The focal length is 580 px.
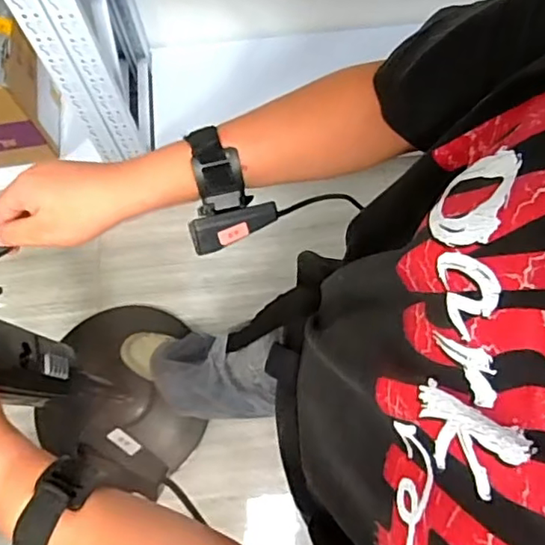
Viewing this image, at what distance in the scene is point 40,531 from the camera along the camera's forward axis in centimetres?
38.7

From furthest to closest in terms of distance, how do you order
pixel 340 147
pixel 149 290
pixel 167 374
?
pixel 149 290, pixel 167 374, pixel 340 147

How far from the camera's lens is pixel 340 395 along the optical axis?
41.1cm

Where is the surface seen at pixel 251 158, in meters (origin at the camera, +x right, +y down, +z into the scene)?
(-0.016, -0.091, 0.446)

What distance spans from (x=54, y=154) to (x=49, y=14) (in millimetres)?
625

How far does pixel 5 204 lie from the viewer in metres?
0.447

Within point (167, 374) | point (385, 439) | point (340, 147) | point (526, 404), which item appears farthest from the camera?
point (167, 374)

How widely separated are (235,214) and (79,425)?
1.083 metres

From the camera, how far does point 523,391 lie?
0.265 m

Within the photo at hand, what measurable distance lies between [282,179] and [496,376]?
9.51 inches

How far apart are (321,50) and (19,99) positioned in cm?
86.9

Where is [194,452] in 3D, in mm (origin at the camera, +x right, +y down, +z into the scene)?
(-175, 393, 1406)

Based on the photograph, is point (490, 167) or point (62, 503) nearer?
point (490, 167)

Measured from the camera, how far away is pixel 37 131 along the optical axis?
134.2 centimetres

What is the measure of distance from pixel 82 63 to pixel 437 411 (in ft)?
3.034

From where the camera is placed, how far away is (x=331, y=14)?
4.902 ft

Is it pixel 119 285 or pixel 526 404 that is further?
pixel 119 285

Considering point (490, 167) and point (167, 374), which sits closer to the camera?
point (490, 167)

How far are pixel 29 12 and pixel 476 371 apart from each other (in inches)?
34.60

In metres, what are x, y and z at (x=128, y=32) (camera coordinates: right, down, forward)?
(-0.381, -0.636, 1.444)

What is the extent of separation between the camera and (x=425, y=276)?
12.50 inches

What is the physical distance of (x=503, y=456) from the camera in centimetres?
25.1

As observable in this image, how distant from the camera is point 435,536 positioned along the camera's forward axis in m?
0.283
